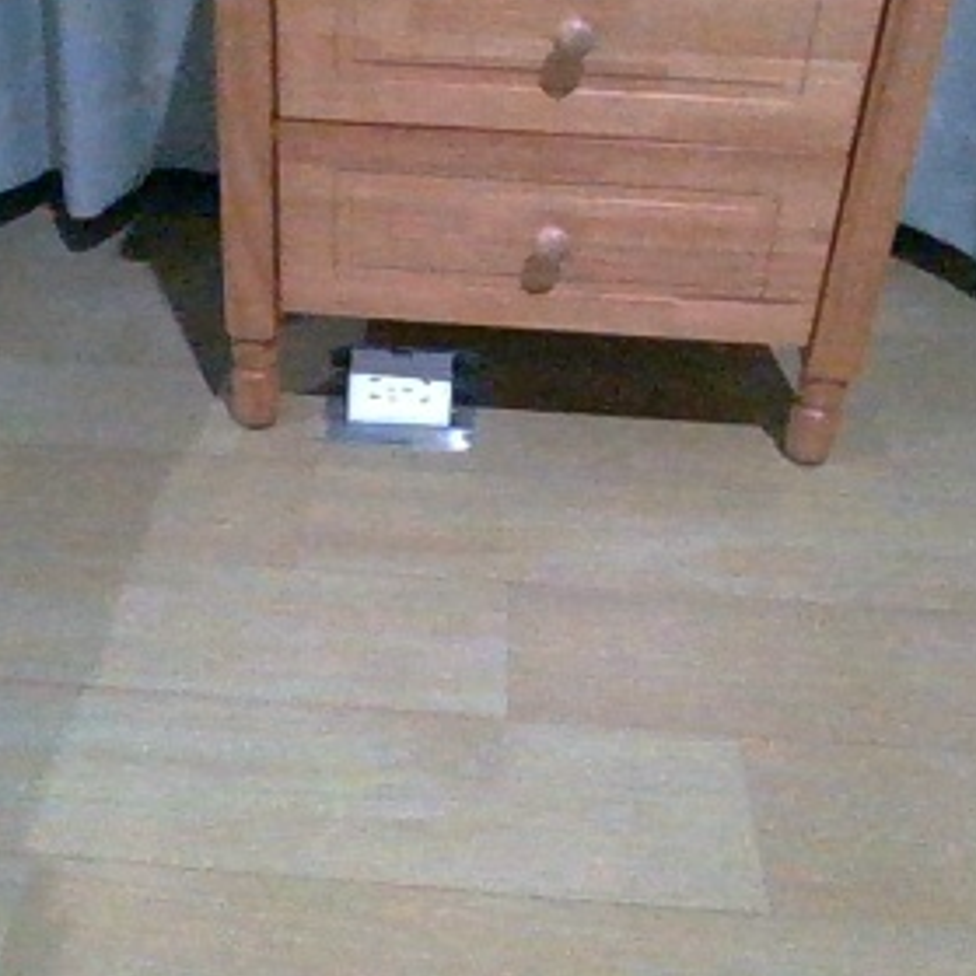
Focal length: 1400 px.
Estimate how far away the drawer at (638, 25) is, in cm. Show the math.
Actual size ~ 36.9 cm
Opposite edges: (278, 4), (872, 39)
Size in the image = sqrt((872 - 278)**2 + (39 - 4)**2) = 595 px
Depth = focal length * actual size / size in the image = 1400 * 36.9 / 595 = 86.8 cm
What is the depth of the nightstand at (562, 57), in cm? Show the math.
Actual size ~ 43.4 cm
Opposite edges: (219, 34), (927, 83)
Size in the image = sqrt((927 - 219)**2 + (83 - 34)**2) = 710 px
Depth = focal length * actual size / size in the image = 1400 * 43.4 / 710 = 85.6 cm
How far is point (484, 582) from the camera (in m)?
0.93
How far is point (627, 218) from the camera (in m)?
0.94
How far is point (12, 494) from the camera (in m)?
1.00
